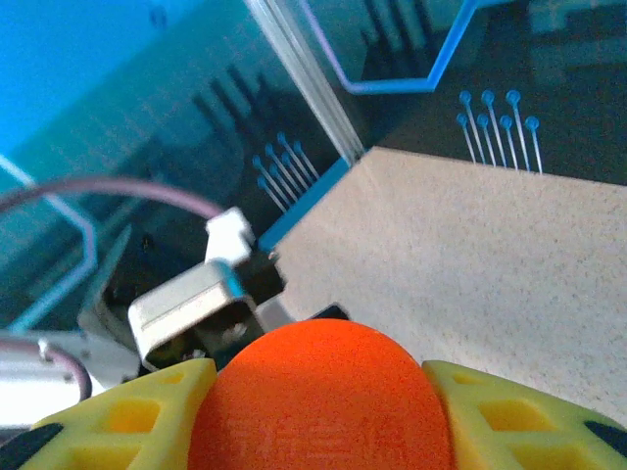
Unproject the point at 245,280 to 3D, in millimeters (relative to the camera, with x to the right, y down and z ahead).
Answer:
(-28, 17, 153)

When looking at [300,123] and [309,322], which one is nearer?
[309,322]

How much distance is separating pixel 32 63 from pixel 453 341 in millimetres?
697

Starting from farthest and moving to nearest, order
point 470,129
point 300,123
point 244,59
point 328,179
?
1. point 328,179
2. point 300,123
3. point 244,59
4. point 470,129

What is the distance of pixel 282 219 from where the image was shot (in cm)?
85.3

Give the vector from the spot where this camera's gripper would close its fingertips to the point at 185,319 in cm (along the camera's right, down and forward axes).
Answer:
(-4.8, -0.6, 4.5)

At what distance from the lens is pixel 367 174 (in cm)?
77.9

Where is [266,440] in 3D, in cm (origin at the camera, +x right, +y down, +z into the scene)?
(-0.9, 3.6, 6.8)

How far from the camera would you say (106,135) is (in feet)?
2.07

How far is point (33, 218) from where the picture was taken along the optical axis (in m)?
0.61

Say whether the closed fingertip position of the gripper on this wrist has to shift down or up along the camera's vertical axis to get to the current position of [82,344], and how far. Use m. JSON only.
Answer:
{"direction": "down", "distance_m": 0.041}

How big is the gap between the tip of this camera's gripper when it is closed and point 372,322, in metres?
0.45

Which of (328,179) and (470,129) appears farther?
(328,179)

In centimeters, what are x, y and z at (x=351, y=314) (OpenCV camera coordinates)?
(5.3, 11.0, 55.7)

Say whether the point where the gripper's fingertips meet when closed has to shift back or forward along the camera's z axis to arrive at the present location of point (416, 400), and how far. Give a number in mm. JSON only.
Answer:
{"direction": "back", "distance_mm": 22}

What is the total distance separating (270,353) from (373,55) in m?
0.64

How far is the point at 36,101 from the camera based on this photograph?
571 mm

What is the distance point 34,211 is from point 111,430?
68.3 centimetres

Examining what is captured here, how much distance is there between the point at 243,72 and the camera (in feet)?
2.37

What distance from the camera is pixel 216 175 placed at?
2.464 ft

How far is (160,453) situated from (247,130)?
75.4 cm

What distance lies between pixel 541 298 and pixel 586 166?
7.56 inches

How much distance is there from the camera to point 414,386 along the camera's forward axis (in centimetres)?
7.3

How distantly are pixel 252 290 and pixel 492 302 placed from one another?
1.266 feet

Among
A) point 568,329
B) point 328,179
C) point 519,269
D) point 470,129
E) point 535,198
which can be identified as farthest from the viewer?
point 328,179

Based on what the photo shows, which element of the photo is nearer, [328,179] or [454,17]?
[454,17]

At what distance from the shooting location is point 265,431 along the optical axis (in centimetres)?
6.9
